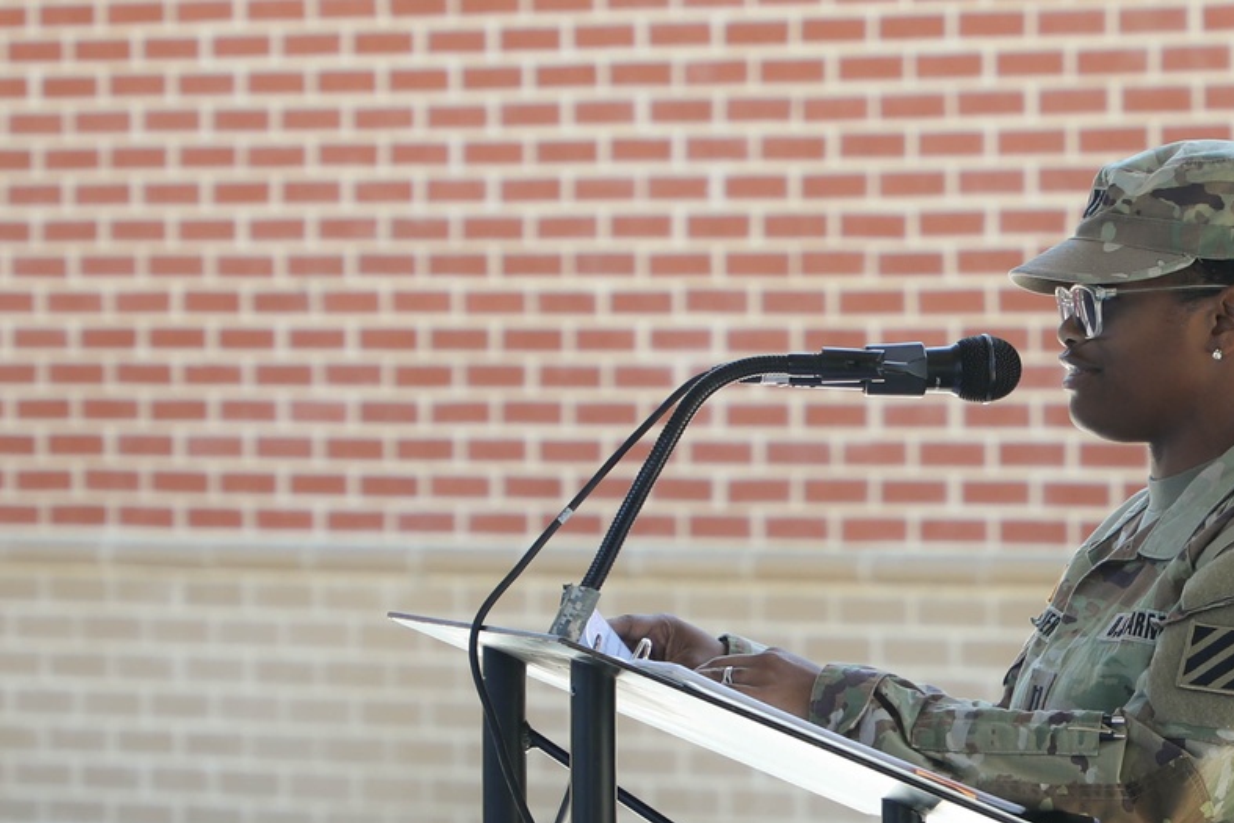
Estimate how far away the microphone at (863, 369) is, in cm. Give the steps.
Edges: (742, 379), (1020, 377)
Actual span across the line of sight ≈ 21.9 cm
Apparent span = √((1020 − 742)² + (379 − 377)²) = 278 px
Focal length ≈ 6820 px
Depth = focal length × actual span / apparent span = 6820 × 21.9 / 278 = 537.3 cm
